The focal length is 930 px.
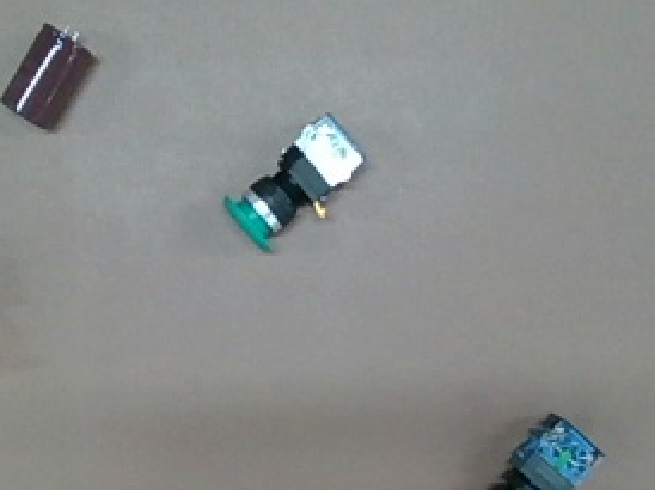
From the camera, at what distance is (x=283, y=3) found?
0.55 metres

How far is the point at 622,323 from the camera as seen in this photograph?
0.55 metres

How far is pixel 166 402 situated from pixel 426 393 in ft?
0.51

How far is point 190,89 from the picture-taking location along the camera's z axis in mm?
547

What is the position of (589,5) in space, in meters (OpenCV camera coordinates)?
(0.147, -0.132, 0.551)

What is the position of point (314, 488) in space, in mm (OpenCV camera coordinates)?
(-8, 148, 550)

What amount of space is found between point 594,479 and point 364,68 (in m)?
0.28

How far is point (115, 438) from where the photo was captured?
54.8cm

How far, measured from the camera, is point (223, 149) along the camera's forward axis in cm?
54.8

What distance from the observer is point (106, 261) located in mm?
547

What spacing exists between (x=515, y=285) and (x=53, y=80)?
0.944ft

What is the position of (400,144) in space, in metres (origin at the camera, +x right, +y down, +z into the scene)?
(0.041, -0.056, 0.549)

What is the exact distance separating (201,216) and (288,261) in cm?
5.7

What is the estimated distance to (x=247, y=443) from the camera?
0.55 m

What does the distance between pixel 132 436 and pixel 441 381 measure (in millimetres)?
189

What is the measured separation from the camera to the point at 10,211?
21.50 inches

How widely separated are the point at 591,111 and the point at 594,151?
2.3 centimetres

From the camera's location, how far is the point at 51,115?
53.4 cm
